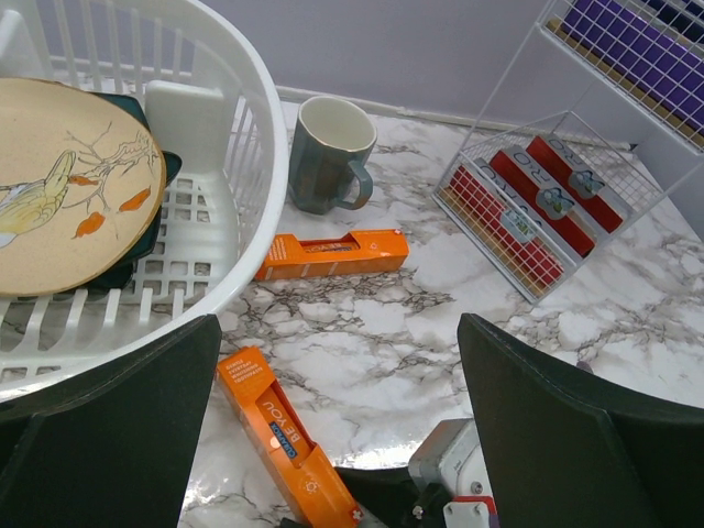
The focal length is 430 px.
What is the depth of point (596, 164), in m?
0.79
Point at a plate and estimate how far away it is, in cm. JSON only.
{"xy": [84, 167], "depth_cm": 36.0}
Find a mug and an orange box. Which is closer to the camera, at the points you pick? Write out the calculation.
Mug: at (336, 134), depth: about 45.8 cm
Orange box: at (319, 499), depth: about 30.9 cm
Compare the depths: 30.9 < 45.8
Closer: orange box
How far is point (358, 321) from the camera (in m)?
0.45
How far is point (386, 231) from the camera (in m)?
0.48
